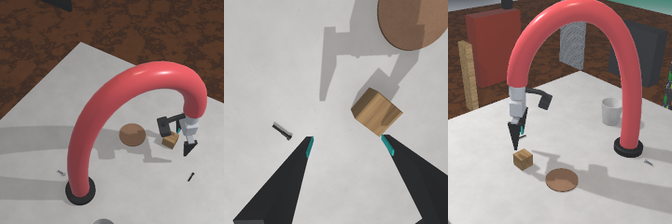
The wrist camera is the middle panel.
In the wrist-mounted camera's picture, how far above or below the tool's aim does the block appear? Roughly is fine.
25 mm up.
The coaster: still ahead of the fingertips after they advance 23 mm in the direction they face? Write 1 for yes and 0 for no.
1
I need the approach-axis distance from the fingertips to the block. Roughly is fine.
About 14 mm.
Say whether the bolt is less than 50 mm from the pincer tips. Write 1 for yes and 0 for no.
0
